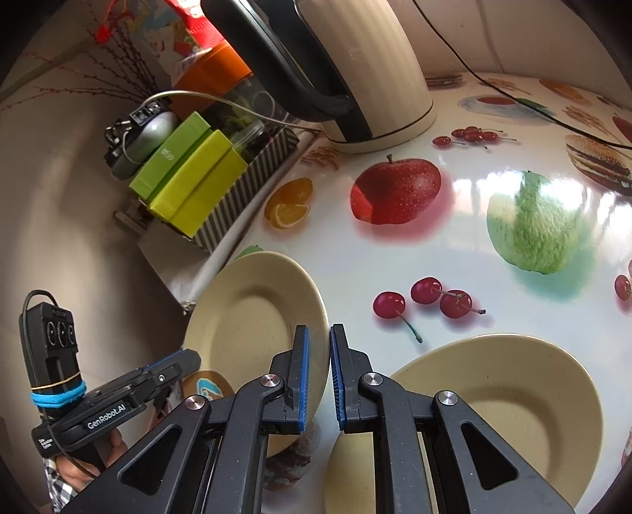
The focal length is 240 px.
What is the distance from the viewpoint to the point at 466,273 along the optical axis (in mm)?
126

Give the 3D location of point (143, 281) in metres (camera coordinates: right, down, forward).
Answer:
(-0.700, 0.053, 0.807)

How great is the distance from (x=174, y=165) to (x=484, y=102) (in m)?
0.421

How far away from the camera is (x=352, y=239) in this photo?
186mm

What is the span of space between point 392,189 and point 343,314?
111 millimetres

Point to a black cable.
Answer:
[513,98]

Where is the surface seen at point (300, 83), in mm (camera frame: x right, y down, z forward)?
(-10, -131, 136)

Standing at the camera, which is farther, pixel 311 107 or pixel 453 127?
pixel 453 127

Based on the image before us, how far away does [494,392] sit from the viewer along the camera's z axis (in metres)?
0.080

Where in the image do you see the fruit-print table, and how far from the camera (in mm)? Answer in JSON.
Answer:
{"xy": [454, 245], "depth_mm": 139}

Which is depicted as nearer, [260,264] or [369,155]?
[260,264]

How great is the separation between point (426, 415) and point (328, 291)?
118mm

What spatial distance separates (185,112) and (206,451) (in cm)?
46.1

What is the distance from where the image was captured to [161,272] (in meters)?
0.404

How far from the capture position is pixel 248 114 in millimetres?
340

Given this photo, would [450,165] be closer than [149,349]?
Yes

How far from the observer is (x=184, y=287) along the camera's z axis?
0.307 m

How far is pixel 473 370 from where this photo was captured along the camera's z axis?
0.289ft

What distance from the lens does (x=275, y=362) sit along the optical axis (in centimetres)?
9.5
